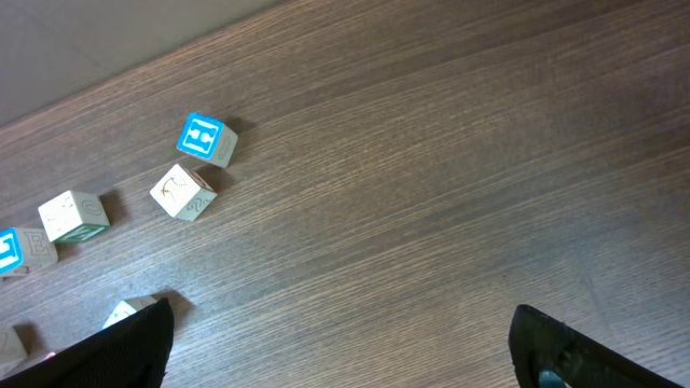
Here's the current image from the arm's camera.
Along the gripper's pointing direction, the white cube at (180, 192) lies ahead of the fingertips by 0.164 metres.
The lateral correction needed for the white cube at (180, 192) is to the left.
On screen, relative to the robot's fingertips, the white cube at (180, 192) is higher.
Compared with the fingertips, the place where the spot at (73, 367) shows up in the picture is lower.
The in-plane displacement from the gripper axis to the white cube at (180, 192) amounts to 0.121 metres left and 0.036 metres down.
